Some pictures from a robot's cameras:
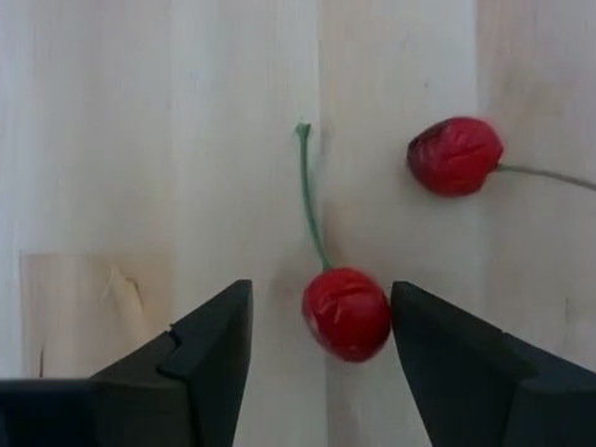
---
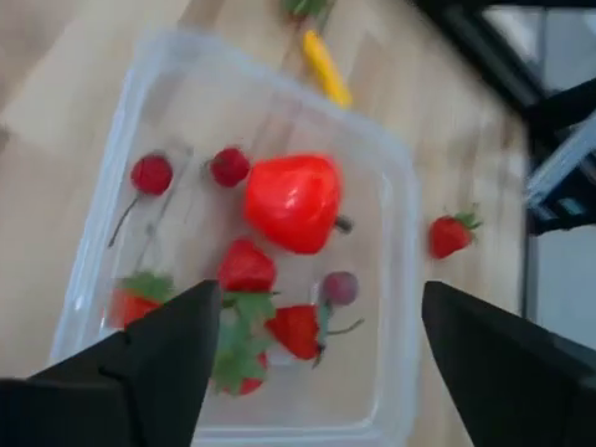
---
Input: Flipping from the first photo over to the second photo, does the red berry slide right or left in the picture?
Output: Left.
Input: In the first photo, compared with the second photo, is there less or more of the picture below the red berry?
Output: Less.
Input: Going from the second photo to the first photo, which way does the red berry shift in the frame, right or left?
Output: Right.
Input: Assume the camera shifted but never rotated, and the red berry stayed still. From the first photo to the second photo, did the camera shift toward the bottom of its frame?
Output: Yes.
